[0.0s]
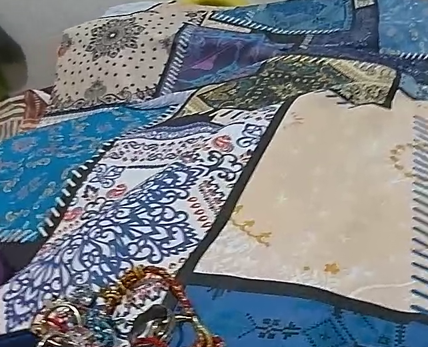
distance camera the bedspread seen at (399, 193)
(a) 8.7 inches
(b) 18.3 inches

a

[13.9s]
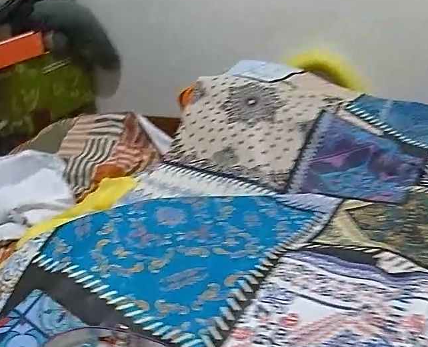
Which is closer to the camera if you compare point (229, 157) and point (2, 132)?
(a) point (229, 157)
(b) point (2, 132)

a

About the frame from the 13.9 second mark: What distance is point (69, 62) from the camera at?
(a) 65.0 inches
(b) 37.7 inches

a

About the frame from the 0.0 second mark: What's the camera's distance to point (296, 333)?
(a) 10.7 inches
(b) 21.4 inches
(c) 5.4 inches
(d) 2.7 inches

c

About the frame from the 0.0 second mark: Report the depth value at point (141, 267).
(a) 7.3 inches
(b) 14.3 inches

a

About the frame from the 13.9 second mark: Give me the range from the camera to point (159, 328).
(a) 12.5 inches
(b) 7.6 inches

a

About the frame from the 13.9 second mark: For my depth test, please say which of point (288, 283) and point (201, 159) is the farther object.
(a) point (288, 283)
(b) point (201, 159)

b

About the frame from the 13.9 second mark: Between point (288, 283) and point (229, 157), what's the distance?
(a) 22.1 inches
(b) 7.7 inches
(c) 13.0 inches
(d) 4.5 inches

c

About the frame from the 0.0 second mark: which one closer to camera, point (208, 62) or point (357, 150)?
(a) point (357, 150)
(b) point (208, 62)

a

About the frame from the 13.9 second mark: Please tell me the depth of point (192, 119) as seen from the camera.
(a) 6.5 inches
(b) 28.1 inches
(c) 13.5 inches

b

